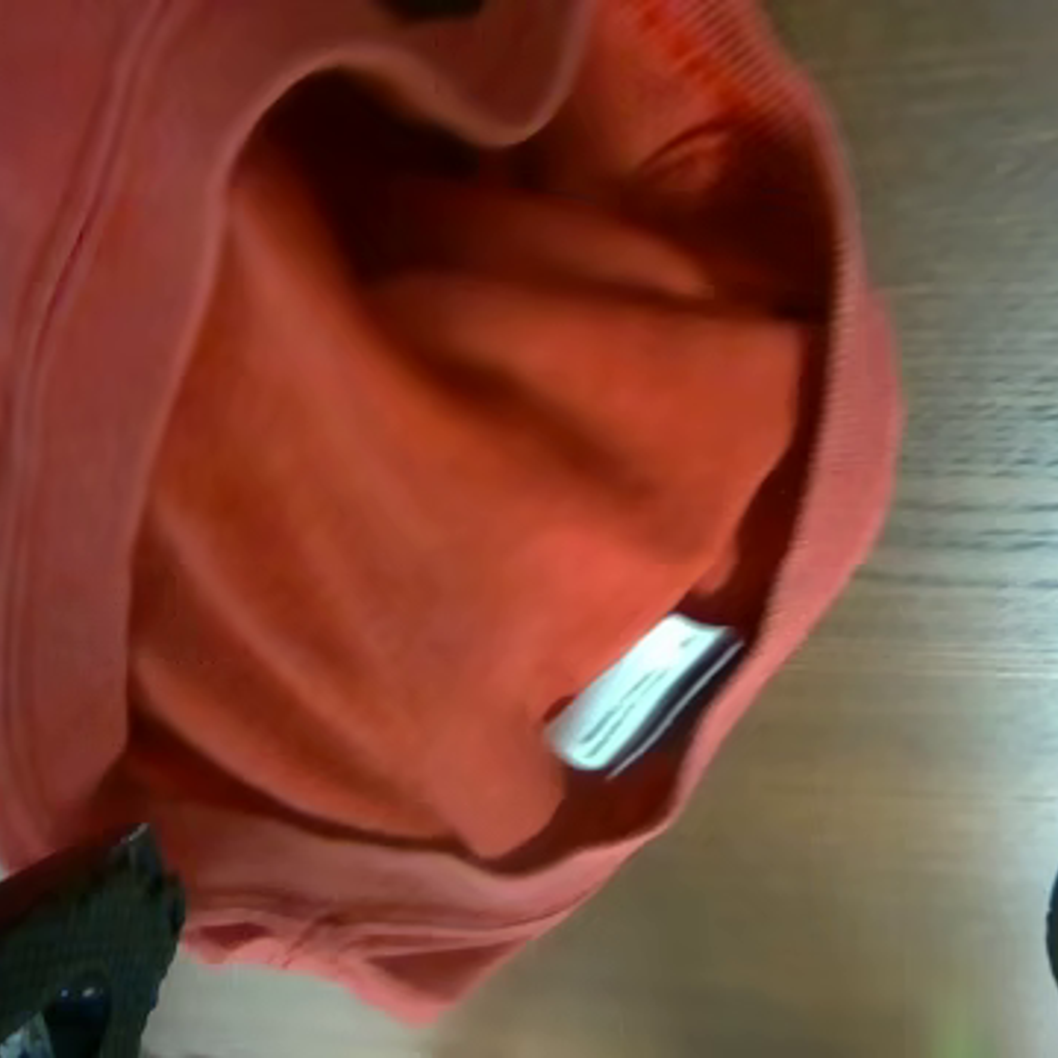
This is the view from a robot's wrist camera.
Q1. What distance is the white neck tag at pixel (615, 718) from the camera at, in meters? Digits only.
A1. 0.159

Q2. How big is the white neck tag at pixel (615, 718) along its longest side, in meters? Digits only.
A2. 0.035

